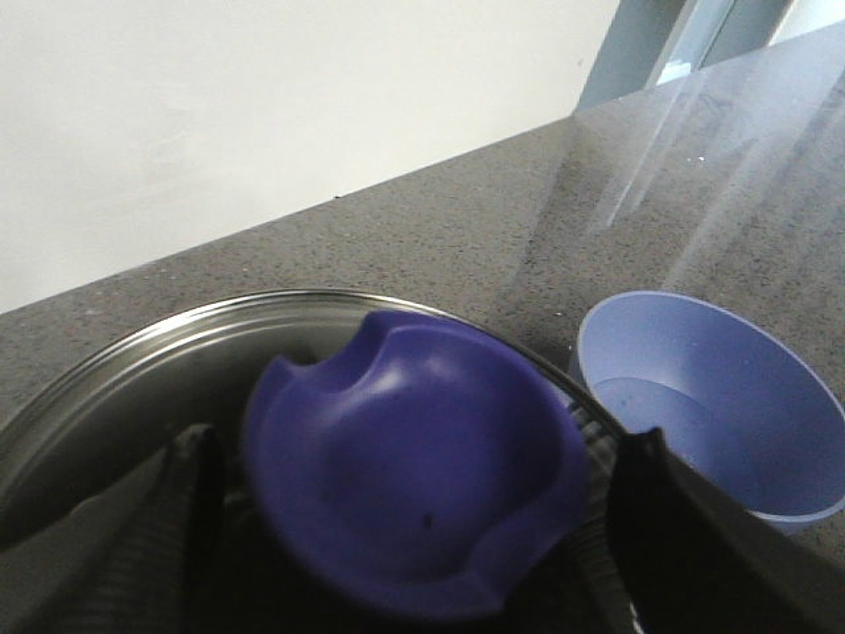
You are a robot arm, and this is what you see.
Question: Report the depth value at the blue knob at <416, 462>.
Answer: Estimated at 0.119 m.

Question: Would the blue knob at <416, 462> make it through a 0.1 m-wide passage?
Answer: Yes.

